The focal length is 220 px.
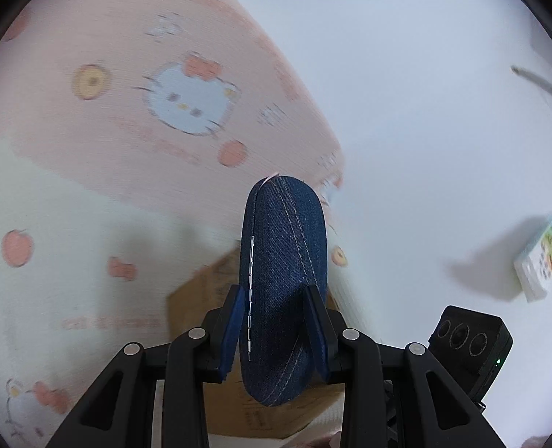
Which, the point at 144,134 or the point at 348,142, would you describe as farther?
the point at 348,142

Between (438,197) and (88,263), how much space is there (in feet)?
2.630

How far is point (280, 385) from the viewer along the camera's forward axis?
104 millimetres

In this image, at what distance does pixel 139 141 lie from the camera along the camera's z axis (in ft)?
1.121

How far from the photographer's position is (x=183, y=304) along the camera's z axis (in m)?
0.294

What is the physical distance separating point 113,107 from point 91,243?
0.234m

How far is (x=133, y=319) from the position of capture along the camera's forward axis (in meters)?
0.269

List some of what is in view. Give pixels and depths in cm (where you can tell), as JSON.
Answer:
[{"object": "dark blue denim case", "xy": [282, 283], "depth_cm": 11.6}, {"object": "small colourful box", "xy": [540, 261]}]

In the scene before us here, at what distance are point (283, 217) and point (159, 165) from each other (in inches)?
14.67

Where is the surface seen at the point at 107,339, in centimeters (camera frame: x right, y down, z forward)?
(-23.4, 15.5, 21.2)

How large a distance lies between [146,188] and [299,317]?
0.409m

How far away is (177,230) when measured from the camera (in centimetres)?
45.2

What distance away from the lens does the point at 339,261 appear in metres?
0.517

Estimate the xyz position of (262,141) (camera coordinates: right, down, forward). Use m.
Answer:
(-0.031, -0.192, 0.500)

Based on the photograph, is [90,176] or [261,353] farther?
[90,176]

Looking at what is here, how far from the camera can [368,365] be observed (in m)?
0.060

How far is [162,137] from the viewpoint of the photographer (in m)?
0.368

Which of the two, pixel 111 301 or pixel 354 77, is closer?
pixel 111 301
